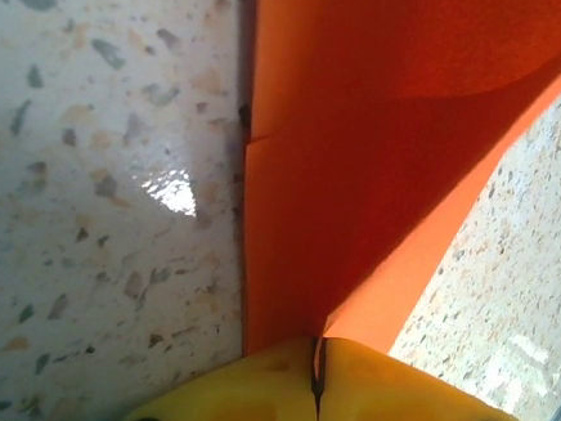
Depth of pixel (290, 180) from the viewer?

Looking through the camera, pixel (290, 180) is about 74 millimeters away.

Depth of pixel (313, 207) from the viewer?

Looking through the camera, pixel (313, 207) is about 78 millimeters away.

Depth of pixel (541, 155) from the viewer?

Looking through the camera, pixel (541, 155) is about 143 millimeters away.

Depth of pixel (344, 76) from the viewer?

Looking through the camera, pixel (344, 76) is about 72 millimeters away.

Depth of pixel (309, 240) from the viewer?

Looking through the camera, pixel (309, 240) is about 80 millimeters away.

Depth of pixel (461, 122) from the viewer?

Looking through the camera, pixel (461, 122) is about 80 millimeters away.

